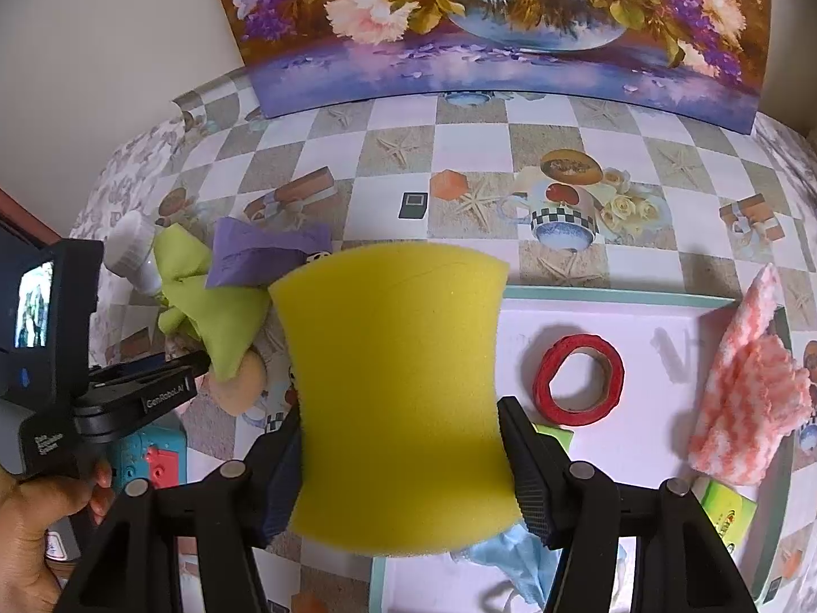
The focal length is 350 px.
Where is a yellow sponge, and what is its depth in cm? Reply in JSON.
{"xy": [392, 330], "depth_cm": 8.6}
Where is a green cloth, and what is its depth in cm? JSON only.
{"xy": [225, 317], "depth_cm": 22.6}
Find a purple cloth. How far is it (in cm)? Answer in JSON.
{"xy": [253, 256], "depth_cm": 22.8}
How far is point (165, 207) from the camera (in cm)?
34.5
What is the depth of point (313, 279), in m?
0.091
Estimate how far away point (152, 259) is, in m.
0.205
